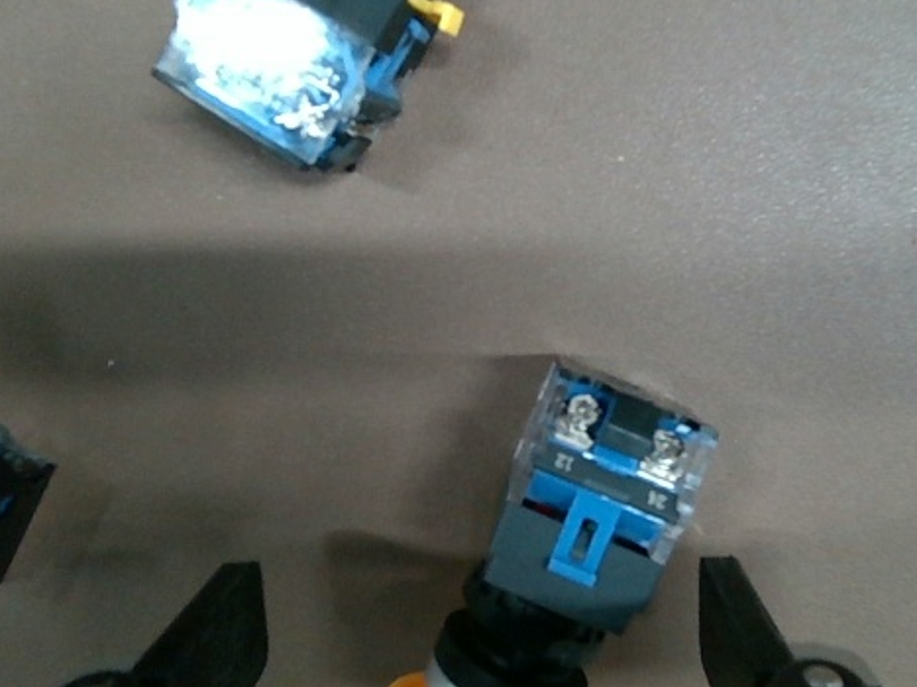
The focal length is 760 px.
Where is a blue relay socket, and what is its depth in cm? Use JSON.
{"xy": [613, 460], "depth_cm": 12.9}
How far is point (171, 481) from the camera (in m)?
0.167
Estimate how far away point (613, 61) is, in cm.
15.5
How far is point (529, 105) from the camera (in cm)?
15.6
